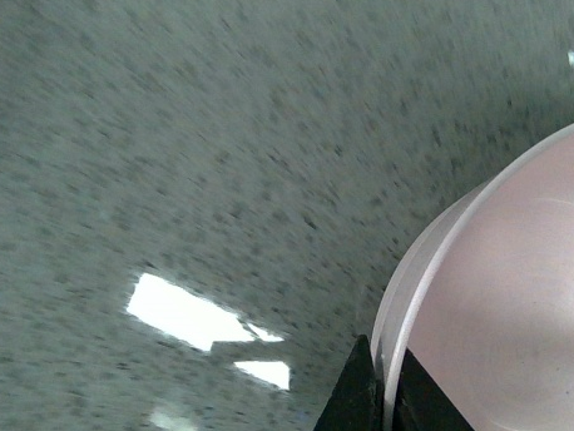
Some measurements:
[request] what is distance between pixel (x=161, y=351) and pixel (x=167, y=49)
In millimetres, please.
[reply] 95 millimeters or so.
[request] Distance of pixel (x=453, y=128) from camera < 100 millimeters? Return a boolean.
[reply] false
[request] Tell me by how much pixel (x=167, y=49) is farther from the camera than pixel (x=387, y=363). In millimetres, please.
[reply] Approximately 80 millimeters.
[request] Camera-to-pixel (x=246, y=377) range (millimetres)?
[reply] 155 millimeters.
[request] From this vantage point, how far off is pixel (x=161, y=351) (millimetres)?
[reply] Around 159 millimeters.
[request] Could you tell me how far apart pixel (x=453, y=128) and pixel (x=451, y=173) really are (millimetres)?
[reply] About 14 millimeters, straight-line.
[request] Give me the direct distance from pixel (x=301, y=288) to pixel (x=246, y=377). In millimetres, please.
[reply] ~33 millimeters
